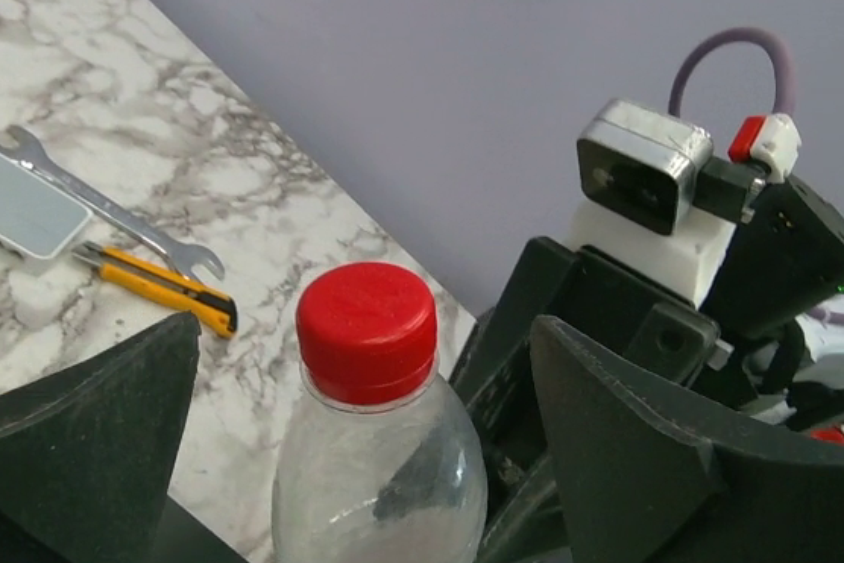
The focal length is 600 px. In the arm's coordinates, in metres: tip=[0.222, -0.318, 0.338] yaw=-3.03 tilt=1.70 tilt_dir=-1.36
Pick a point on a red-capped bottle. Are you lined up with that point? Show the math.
Red-capped bottle: pixel (380, 484)
Going straight down, the gripper lands at: (363, 328)
Error right in the image ≈ 0.016 m
Error up in the image ≈ -0.031 m
Image right, in the arm's axes = (cos(yaw), sin(yaw)) = (cos(-3.03), sin(-3.03)) = (-0.994, -0.111)
Image up, in the arm's axes = (-sin(yaw), cos(yaw)) = (0.111, -0.994)
Move = error right × image right + error up × image up = 0.016 × (-0.994, -0.111) + (-0.031) × (0.111, -0.994) = (-0.019, 0.029) m
Goal = tip + move = (0.222, -0.318) + (-0.019, 0.029) = (0.203, -0.289) m
Length of the move = √((-0.019)² + 0.029²) = 0.035 m
Lined up (within 0.02 m)? 0.035 ≥ 0.02, so no
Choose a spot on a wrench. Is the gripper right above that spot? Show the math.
Wrench: pixel (181, 254)
Going straight down, the gripper lands at: (363, 328)
Error right in the image ≈ -0.002 m
Error up in the image ≈ 0.308 m
Image right, in the arm's axes = (cos(yaw), sin(yaw)) = (cos(-3.03), sin(-3.03)) = (-0.994, -0.111)
Image up, in the arm's axes = (-sin(yaw), cos(yaw)) = (0.111, -0.994)
Move = error right × image right + error up × image up = -0.002 × (-0.994, -0.111) + 0.308 × (0.111, -0.994) = (0.036, -0.306) m
Goal = tip + move = (0.222, -0.318) + (0.036, -0.306) = (0.258, -0.624) m
Length of the move = √(0.036² + (-0.306)²) = 0.308 m
Lined up (within 0.02 m)? 0.308 ≥ 0.02, so no
